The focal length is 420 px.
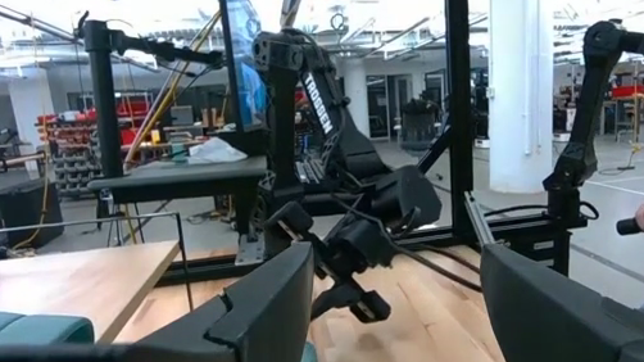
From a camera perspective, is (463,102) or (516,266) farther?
(463,102)

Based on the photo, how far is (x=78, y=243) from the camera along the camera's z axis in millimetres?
3596

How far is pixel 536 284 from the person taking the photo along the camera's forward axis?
7.6 centimetres

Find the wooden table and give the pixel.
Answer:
(421, 339)

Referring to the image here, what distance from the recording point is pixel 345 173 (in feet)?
1.712

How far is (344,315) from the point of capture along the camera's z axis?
0.589 metres

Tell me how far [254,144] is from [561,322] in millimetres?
1137

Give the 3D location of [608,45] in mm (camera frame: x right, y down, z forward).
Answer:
(481, -228, 653)

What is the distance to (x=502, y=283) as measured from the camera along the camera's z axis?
3.50 inches

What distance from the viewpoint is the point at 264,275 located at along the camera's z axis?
0.085 m

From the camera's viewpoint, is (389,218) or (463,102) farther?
(463,102)

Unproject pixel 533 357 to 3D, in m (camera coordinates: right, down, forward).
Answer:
(0.041, 0.034, 0.076)

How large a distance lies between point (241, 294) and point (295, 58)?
52.1cm

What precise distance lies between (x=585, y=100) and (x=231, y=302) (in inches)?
31.28

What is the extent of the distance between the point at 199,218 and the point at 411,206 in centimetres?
382.5

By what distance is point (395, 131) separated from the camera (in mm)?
4328

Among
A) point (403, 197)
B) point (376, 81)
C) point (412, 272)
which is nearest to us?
point (403, 197)

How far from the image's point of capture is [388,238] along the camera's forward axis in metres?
0.466
